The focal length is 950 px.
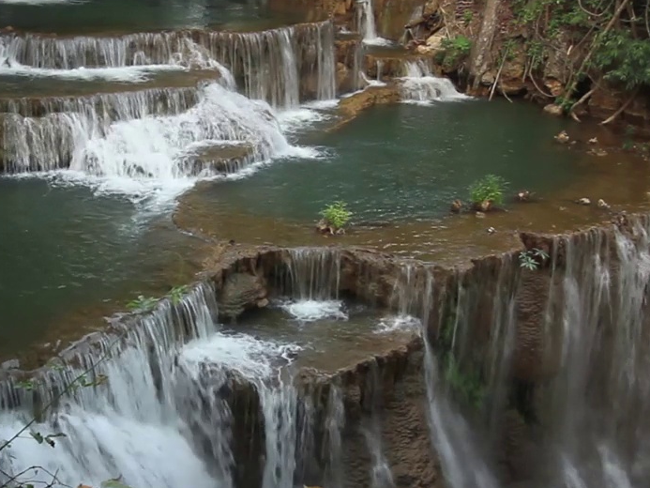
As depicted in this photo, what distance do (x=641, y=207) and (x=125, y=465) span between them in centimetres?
627

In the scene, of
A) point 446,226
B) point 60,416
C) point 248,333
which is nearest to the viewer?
point 60,416

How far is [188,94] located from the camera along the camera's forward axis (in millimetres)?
12129

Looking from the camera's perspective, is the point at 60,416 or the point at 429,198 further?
the point at 429,198

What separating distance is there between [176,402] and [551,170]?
20.5 ft

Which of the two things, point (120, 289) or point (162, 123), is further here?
point (162, 123)

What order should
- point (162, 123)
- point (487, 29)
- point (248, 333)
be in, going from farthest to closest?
point (487, 29) → point (162, 123) → point (248, 333)

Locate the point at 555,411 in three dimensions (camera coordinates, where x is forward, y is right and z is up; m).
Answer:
(9.30, 2.22, -1.62)

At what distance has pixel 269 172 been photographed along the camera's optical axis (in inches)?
442

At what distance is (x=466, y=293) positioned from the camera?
8.42 m

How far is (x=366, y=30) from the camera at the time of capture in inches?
722

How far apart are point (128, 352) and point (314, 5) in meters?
12.8

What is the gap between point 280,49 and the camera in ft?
47.6

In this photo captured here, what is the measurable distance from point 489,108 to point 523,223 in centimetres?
569

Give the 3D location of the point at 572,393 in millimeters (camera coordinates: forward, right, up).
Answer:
(9434, 2417, -1466)

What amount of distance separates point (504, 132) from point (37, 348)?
8321mm

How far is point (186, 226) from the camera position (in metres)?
9.25

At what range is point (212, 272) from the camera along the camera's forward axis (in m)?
8.08

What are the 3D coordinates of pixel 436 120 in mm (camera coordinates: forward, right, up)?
(13947, 1607, 1783)

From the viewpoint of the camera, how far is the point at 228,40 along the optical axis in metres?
13.9

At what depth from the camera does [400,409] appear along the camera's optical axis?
7.55 meters

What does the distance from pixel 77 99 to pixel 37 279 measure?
379cm
